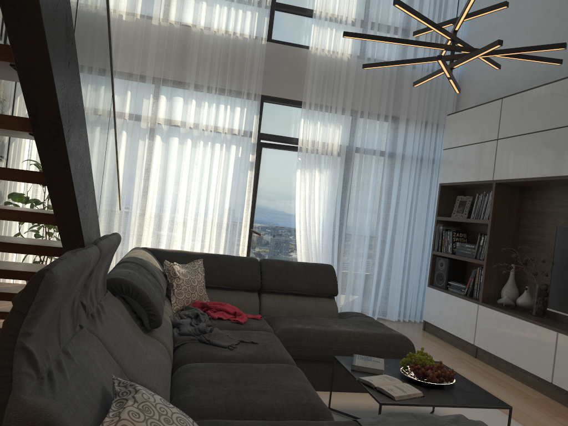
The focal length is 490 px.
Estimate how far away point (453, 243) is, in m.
5.35
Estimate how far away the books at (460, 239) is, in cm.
531.8
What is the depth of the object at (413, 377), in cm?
270.7
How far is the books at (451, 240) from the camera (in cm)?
548.8
